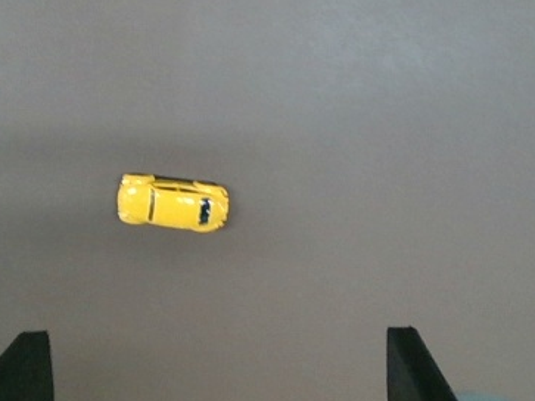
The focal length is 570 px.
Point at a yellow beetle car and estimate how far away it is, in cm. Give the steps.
Position in the image: (164, 201)
Edge pixels: (119, 196), (227, 210)
Apparent size = √((227 - 119)² + (210 - 196)²) = 109 px
True size ≈ 10.1 cm
Depth = focal length · true size / apparent size = 570 · 10.1 / 109 = 52.8 cm
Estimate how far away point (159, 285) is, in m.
0.57
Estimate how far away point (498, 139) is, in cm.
54.7
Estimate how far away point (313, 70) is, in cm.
54.8
